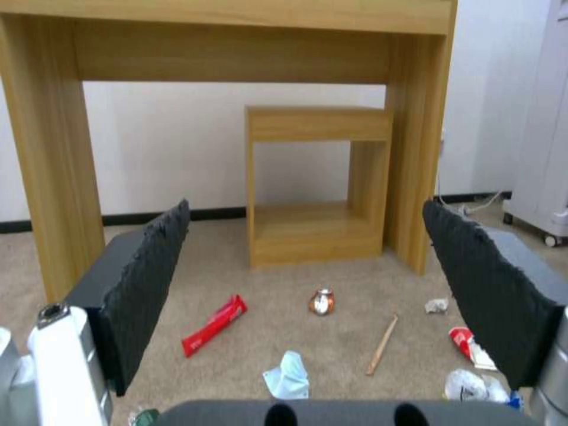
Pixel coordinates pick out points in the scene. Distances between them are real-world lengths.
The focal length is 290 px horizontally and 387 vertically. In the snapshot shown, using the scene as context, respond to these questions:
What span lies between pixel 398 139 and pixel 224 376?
99.9cm

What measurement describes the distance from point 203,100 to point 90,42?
51.7 cm

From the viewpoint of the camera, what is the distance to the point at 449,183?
5.967ft

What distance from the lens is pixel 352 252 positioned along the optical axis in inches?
48.80

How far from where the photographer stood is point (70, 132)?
102.0cm

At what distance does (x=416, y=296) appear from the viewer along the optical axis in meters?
1.016

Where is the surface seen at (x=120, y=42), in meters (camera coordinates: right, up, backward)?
(-0.638, 0.494, -1.085)

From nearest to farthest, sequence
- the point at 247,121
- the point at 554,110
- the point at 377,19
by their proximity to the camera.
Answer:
the point at 377,19 → the point at 247,121 → the point at 554,110

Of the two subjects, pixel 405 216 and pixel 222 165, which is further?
pixel 222 165

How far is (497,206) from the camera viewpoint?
178.9 centimetres

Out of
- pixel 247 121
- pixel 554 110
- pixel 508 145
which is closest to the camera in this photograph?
pixel 247 121

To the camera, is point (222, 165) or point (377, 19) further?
point (222, 165)

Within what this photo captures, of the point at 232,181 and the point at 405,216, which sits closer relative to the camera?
the point at 405,216

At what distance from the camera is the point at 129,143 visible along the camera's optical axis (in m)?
1.452

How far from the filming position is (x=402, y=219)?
1.220m

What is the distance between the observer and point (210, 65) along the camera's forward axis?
1162mm

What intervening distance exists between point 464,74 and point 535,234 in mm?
782

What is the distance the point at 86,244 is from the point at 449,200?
2014 mm

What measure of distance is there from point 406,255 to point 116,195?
4.789 feet

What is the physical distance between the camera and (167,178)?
151.8 cm

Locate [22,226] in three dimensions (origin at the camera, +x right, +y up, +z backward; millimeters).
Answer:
(-1329, -54, -1413)

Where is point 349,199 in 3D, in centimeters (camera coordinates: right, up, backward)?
(35.8, 5.4, -154.4)

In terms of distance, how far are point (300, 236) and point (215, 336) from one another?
51.0 centimetres
